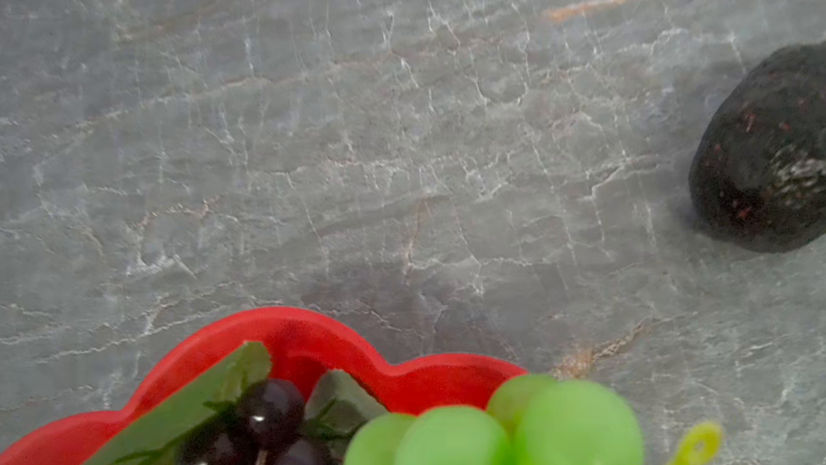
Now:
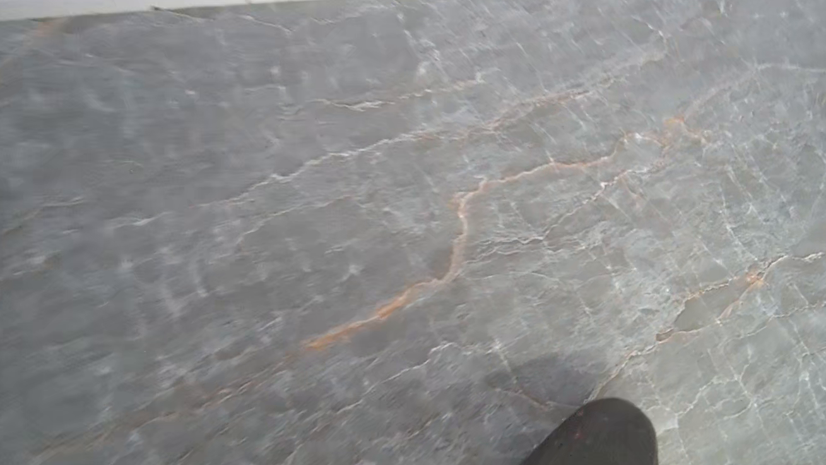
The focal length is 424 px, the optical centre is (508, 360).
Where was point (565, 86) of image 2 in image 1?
out of view
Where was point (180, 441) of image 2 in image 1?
[434, 72]
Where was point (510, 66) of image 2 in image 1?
out of view
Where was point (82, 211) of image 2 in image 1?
out of view
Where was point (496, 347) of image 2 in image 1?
[731, 39]
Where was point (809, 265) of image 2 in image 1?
out of view
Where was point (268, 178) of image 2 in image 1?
out of view
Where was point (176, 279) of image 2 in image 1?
out of view
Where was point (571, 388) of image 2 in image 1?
hidden
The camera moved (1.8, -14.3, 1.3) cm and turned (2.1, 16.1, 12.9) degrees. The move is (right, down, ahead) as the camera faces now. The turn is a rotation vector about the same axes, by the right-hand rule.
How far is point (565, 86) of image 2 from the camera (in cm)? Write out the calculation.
Match in image 1: out of view, so can't triangulate
Depth by eye ≈ 25.9 cm
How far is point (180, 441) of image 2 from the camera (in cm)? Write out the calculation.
Match in image 1: (434, 72)
Lens distortion: small, but non-square pixels can throw off triangulation
Depth by eye ≈ 18.3 cm
